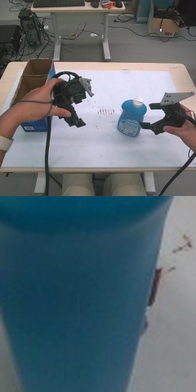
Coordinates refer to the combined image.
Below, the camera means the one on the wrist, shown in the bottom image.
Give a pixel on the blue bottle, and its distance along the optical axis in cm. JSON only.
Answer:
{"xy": [70, 211], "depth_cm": 7.2}

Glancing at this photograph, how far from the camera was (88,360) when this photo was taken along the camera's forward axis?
0.124 m

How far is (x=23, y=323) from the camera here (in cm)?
11.0

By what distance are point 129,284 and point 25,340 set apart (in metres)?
0.036

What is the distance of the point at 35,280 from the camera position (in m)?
0.091

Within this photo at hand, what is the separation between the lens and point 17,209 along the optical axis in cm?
7.2

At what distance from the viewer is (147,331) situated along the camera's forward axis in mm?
238

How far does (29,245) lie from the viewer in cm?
7.9

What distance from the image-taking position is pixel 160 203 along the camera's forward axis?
78 mm

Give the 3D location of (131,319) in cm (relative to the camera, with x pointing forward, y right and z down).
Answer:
(11.6, 0.8, 0.6)

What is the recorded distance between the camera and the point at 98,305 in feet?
0.328

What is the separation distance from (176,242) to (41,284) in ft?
0.617

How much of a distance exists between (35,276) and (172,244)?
189 millimetres

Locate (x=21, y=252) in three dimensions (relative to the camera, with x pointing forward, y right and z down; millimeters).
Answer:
(82, -14, -8)
